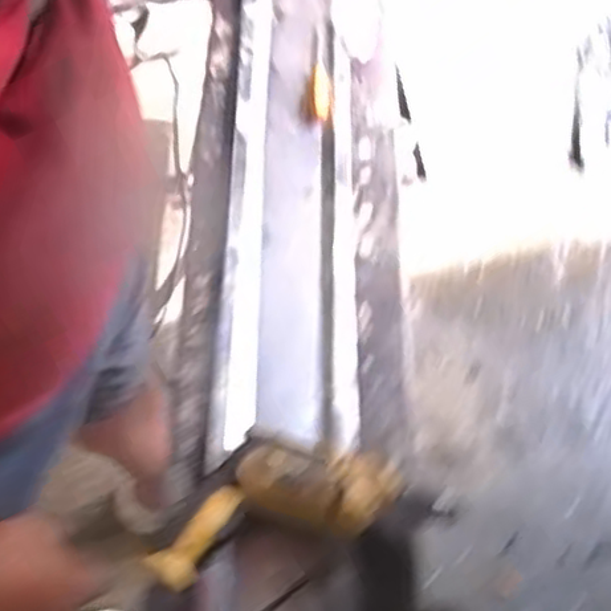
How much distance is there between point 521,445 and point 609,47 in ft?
3.037

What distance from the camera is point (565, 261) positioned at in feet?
5.289

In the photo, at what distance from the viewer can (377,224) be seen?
3.377ft

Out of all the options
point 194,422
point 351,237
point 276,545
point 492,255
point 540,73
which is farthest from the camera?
point 540,73

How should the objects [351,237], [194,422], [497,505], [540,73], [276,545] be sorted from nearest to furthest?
1. [276,545]
2. [194,422]
3. [351,237]
4. [497,505]
5. [540,73]

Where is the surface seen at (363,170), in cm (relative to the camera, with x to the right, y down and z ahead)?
(7.5, -17.1, 107.6)

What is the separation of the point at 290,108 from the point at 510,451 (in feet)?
2.301

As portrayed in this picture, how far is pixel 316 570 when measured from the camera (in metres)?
0.812

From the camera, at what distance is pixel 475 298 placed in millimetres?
1585

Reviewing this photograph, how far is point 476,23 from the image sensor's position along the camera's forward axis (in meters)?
2.034

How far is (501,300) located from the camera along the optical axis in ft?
5.086

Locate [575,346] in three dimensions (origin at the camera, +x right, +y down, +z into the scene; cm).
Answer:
(48.8, 7.5, 149.0)

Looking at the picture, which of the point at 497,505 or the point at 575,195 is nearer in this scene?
the point at 497,505

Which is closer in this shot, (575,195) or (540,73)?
(575,195)

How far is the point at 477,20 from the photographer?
2034mm

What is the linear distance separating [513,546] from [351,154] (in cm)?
69.4

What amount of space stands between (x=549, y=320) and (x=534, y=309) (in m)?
0.033

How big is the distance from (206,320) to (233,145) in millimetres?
258

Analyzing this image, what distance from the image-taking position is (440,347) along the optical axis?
1.497 m

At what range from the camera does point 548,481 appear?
138.7 cm

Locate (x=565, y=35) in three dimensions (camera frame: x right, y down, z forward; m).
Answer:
(0.586, -0.607, 1.906)

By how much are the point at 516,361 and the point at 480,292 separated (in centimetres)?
16.6

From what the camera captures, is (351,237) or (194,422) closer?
(194,422)
